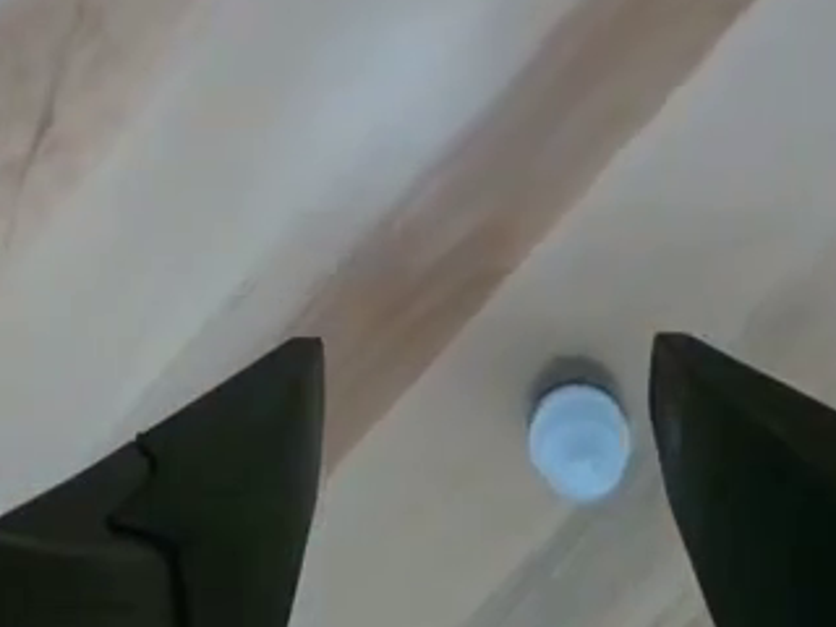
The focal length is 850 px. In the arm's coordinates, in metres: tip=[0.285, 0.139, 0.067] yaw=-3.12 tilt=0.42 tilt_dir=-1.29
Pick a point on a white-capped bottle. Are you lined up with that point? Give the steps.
White-capped bottle: pixel (581, 437)
Going straight down, the gripper lands at: (505, 337)
Error right in the picture ≈ 0.015 m
Error up in the picture ≈ -0.017 m
Picture right, in the arm's axes = (cos(yaw), sin(yaw)) = (cos(-3.12), sin(-3.12)) = (-1.000, -0.022)
Picture up, in the arm's axes = (-sin(yaw), cos(yaw)) = (0.022, -1.000)
Move = error right * picture right + error up * picture up = 0.015 * (-1.000, -0.022) + (-0.017) * (0.022, -1.000) = (-0.015, 0.017) m
New position = tip + move = (0.285, 0.139) + (-0.015, 0.017) = (0.270, 0.156) m
Length of the move = sqrt((-0.015)^2 + 0.017^2) = 0.023 m
Lined up (within 0.02 m)? 0.023 >= 0.02, so no
